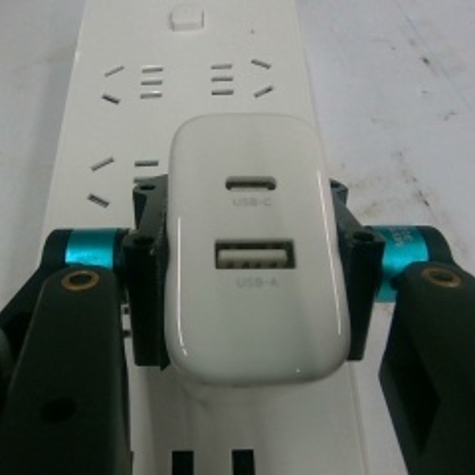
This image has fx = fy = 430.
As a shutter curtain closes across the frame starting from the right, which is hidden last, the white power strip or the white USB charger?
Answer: the white power strip
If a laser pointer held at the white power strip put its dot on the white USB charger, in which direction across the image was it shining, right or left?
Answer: right
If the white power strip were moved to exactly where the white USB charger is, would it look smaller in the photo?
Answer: no
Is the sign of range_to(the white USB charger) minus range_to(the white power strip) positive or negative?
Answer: negative
